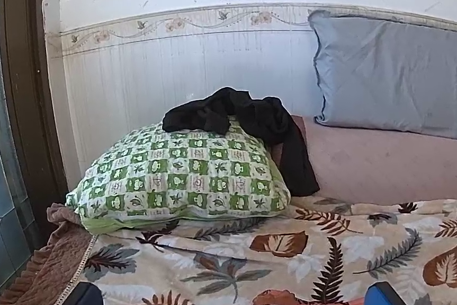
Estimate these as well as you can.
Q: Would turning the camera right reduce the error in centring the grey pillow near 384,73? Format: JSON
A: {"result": "yes"}
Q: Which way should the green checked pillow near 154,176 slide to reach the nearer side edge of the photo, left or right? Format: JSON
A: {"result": "left"}
